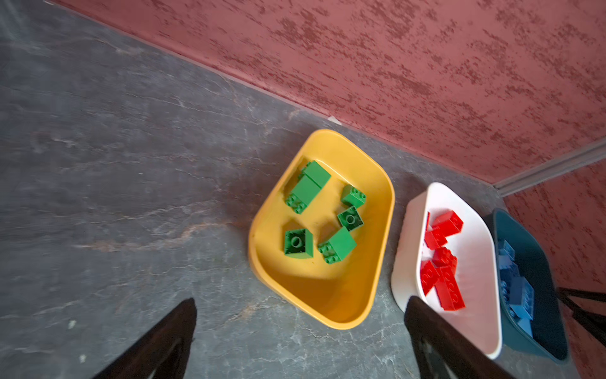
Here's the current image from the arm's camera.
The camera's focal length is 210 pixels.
| the green brick at pixel (297, 238) grasp width | 39 mm |
| the yellow tub at pixel (333, 291) to the green brick at pixel (297, 238) dist | 85 mm |
| distant one of the white container, the green brick at pixel (297, 238) | the white container |
